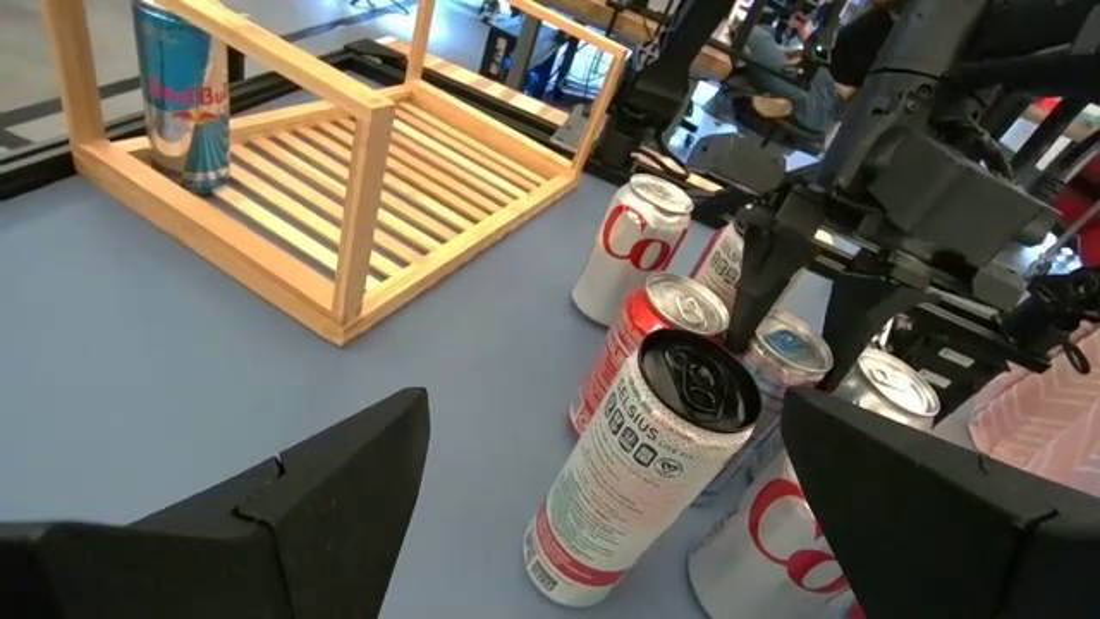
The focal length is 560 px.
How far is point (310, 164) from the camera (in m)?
0.49
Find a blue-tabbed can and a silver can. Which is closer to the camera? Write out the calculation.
Blue-tabbed can: at (181, 54), depth ≈ 34.6 cm
Silver can: at (643, 229), depth ≈ 41.6 cm
Compare the depths: 34.6 < 41.6
Closer to the camera: blue-tabbed can
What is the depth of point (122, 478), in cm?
25.8
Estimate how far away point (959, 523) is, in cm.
6.6
